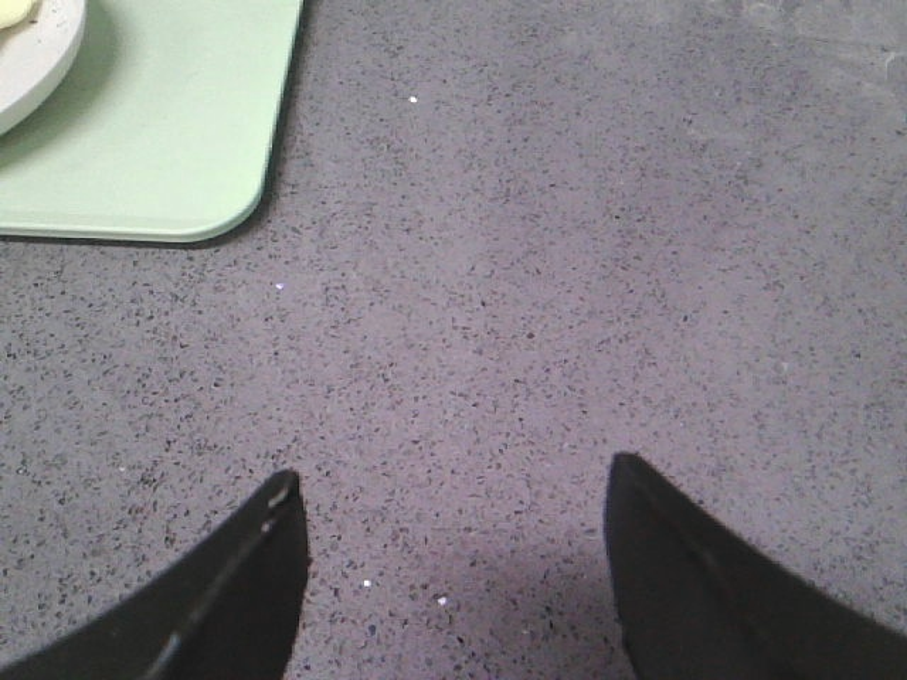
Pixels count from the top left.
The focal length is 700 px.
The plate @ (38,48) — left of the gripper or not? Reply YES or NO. YES
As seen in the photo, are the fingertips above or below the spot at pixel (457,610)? above
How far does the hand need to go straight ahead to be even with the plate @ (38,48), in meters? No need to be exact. about 0.31 m
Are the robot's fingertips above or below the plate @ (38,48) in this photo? below
